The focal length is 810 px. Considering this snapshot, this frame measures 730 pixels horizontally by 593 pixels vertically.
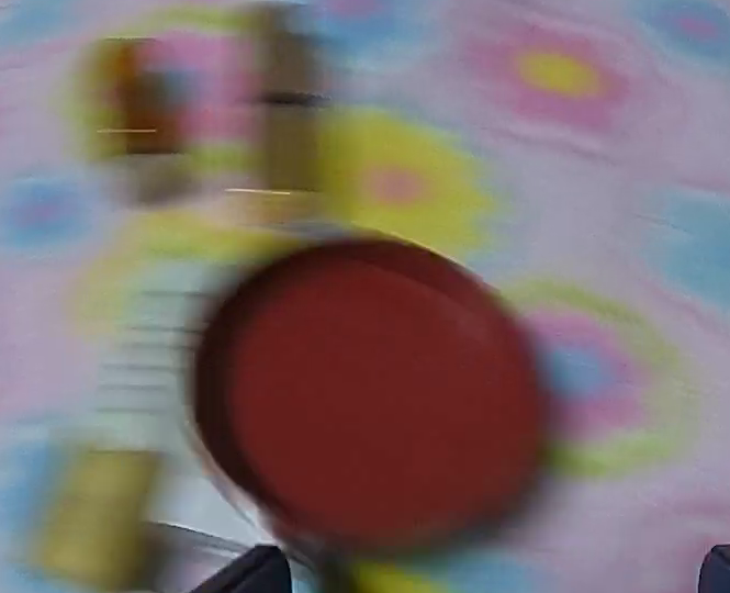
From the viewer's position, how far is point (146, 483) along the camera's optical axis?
0.176 m

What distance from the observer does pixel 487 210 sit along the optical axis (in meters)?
0.225

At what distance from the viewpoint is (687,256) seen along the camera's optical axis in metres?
0.213

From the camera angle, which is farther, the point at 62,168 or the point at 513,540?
the point at 62,168

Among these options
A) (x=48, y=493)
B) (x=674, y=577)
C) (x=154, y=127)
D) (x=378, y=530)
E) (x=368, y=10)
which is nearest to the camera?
(x=378, y=530)

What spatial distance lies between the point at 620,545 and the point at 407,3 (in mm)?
184

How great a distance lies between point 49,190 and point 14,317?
0.043 m

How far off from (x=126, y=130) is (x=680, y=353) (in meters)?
0.162

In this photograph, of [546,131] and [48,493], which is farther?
[546,131]

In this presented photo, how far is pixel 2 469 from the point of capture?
191 millimetres

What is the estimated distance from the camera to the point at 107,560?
6.56 inches

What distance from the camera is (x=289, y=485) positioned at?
14.9 cm

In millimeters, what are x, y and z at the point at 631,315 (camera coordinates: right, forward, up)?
(69, 205, -5)

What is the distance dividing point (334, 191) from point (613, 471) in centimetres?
10.8

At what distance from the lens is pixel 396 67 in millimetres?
253

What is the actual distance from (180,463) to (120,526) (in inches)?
0.80

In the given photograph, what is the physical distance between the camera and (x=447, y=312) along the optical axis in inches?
6.66

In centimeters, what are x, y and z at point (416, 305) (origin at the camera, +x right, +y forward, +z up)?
(1.1, 16.9, -0.2)

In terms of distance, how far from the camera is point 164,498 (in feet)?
0.578

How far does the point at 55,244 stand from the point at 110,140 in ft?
0.109

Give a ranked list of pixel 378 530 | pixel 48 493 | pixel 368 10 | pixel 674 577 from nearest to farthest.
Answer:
pixel 378 530 < pixel 674 577 < pixel 48 493 < pixel 368 10

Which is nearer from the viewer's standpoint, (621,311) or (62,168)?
(621,311)

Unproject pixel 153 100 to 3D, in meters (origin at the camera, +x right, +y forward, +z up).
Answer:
(-0.063, 0.231, 0.057)
